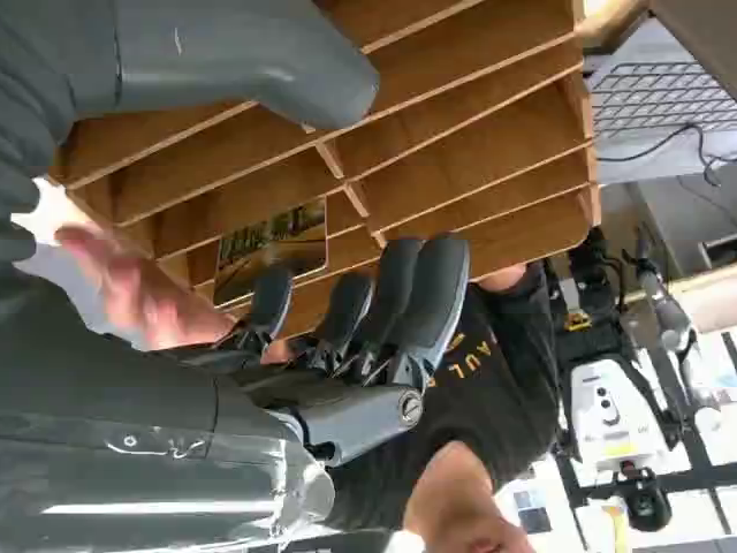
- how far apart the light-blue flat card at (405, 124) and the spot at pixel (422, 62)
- I don't see any light-blue flat card in this image.
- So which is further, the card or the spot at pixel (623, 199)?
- The spot at pixel (623, 199) is deeper.
